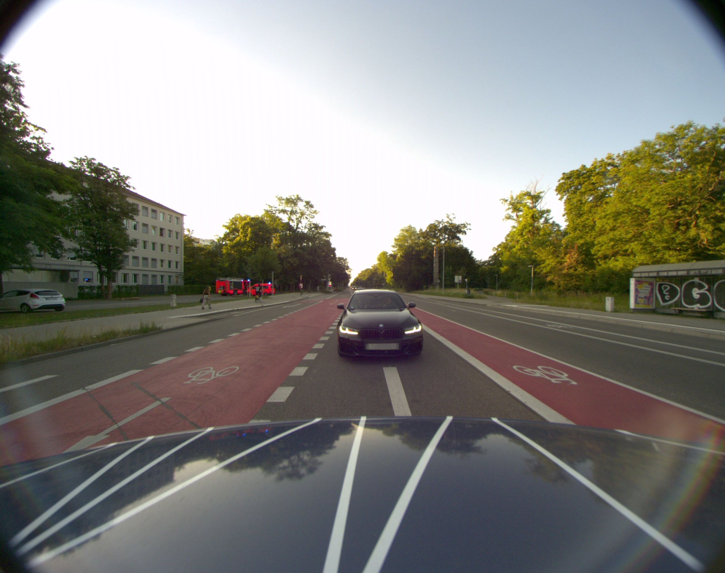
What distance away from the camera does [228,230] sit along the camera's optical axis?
6679cm

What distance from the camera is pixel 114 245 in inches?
1139

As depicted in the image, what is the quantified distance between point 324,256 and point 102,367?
170 ft

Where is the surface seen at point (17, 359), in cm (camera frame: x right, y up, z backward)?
(-771, -156, -566)

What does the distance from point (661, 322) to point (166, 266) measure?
2705 inches

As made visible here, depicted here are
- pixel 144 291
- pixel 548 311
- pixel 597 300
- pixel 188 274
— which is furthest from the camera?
pixel 188 274

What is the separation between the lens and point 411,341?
17.1ft

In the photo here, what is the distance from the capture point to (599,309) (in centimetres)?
1764

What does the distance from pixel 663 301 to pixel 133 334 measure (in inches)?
1056

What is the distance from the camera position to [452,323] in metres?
11.5

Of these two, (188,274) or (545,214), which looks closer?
(545,214)

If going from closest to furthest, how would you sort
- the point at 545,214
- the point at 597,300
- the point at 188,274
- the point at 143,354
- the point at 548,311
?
the point at 143,354, the point at 548,311, the point at 597,300, the point at 545,214, the point at 188,274

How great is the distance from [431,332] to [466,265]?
58259 mm

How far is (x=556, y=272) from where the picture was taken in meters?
30.0

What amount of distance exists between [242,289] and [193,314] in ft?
114

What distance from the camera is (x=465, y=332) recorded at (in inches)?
368

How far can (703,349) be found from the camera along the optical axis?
7304 mm

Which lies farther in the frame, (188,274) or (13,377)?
(188,274)

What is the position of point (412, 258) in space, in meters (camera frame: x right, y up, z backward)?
(12.69, 8.18, -66.74)

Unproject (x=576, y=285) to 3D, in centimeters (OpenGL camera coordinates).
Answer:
(2484, 45, -2969)

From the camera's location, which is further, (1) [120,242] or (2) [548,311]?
(1) [120,242]

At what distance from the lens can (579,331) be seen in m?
10.1

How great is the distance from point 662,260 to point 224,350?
3697 centimetres
